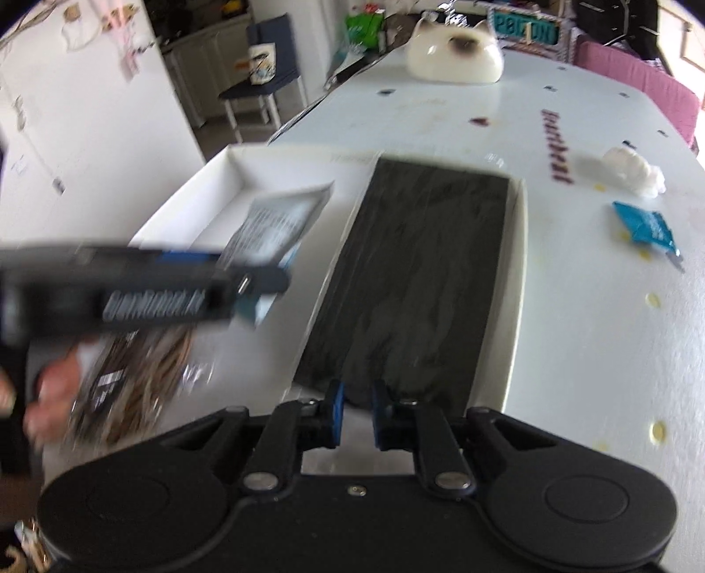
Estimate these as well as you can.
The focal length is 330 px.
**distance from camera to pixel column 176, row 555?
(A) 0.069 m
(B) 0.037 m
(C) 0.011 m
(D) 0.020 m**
B

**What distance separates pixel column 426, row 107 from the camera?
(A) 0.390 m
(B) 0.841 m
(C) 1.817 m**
A

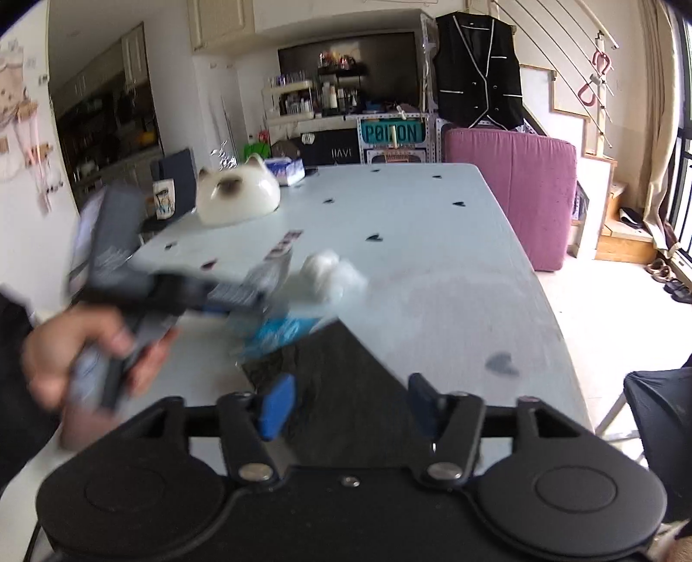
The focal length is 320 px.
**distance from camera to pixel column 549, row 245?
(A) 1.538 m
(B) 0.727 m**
A

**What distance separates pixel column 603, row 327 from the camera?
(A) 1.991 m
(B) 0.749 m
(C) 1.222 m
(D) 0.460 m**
C

